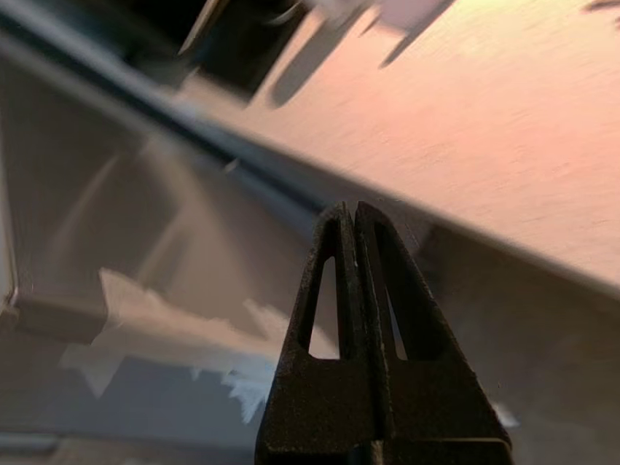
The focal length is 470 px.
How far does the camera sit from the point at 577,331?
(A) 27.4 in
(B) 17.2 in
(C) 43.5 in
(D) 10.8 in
C

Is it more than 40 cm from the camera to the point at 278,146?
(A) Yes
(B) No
A

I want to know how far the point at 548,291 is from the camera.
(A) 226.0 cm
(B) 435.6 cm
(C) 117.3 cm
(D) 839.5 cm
C

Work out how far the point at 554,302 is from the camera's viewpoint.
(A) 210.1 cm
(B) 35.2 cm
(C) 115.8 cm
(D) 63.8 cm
C

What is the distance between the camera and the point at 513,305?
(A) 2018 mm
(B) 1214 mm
B

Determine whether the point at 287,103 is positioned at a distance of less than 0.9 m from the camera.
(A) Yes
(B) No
A

